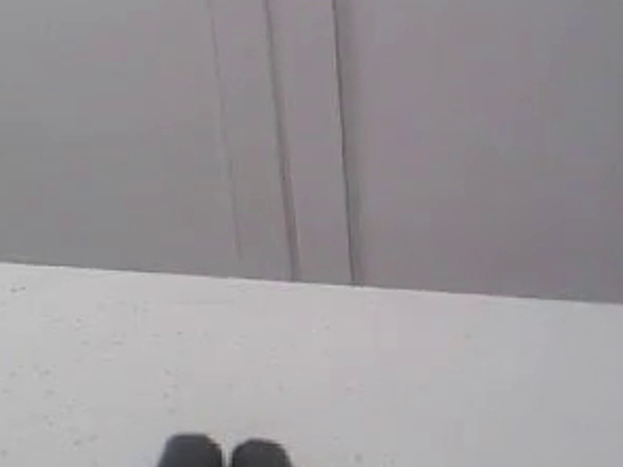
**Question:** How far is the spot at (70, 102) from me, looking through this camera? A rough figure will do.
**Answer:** 39 inches

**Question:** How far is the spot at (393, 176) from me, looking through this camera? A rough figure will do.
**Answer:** 35 inches

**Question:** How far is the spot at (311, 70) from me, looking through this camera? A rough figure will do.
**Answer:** 35 inches

